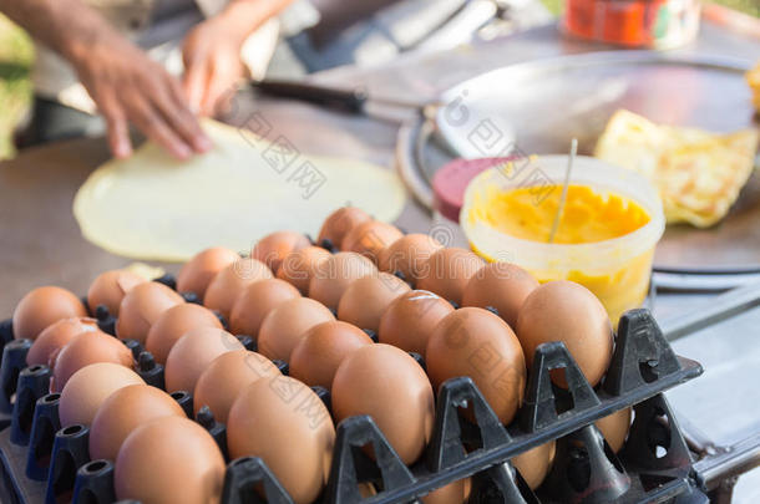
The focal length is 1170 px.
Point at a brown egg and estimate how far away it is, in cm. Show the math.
Pixel: (386, 396)
Edge pixels: (349, 355), (426, 443)
Apparent size = √((426 − 349)² + (443 − 355)²) = 117 px
Real size ≈ 5.4 cm
Depth = focal length × real size ÷ apparent size = 1170 × 5.4 ÷ 117 = 54.0 cm
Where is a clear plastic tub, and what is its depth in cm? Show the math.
Pixel: (574, 260)
Edge pixels: (465, 196), (652, 258)
Apparent size = √((652 − 465)² + (258 − 196)²) = 197 px
Real size ≈ 10.9 cm
Depth = focal length × real size ÷ apparent size = 1170 × 10.9 ÷ 197 = 64.7 cm
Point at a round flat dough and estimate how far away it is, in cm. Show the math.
Pixel: (223, 196)
Edge pixels: (74, 210), (400, 183)
Apparent size = √((400 − 74)² + (210 − 183)²) = 327 px
Real size ≈ 24.5 cm
Depth = focal length × real size ÷ apparent size = 1170 × 24.5 ÷ 327 = 87.7 cm
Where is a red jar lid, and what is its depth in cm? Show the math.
Pixel: (457, 183)
Edge pixels: (434, 208), (515, 157)
Apparent size = √((515 − 434)² + (208 − 157)²) = 96 px
Real size ≈ 6.3 cm
Depth = focal length × real size ÷ apparent size = 1170 × 6.3 ÷ 96 = 76.8 cm
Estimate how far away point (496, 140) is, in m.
0.902
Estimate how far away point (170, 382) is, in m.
0.570
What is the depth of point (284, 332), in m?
0.578
